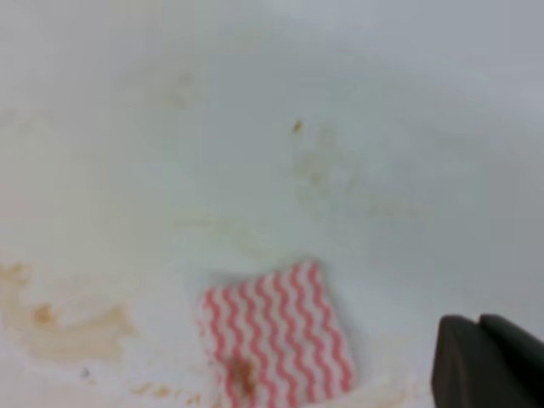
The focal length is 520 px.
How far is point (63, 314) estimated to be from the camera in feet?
1.236

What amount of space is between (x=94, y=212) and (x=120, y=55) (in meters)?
0.178

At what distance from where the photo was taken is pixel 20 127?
458 mm

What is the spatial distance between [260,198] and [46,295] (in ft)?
0.601

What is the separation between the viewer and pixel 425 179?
46.7 cm

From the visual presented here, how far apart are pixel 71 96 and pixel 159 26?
4.81 inches

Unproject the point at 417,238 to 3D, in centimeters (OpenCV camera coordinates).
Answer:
(12.9, 1.6, 43.3)

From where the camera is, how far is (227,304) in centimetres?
38.6

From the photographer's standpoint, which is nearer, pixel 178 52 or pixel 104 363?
pixel 104 363

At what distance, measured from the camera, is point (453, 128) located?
1.643 feet

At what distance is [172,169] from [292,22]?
0.202 m

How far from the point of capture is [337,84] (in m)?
0.518

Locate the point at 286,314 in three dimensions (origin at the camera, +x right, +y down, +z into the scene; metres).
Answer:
(0.017, 0.070, 0.378)

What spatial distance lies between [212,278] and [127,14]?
309 millimetres

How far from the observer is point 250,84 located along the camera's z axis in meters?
0.509

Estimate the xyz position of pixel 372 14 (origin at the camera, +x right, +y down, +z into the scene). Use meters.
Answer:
(0.101, -0.188, 0.478)

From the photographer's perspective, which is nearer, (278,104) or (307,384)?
(307,384)

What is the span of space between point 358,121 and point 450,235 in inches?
5.50

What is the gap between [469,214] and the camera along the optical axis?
1.478 feet

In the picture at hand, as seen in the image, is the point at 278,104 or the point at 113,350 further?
the point at 278,104

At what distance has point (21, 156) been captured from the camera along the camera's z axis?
444mm
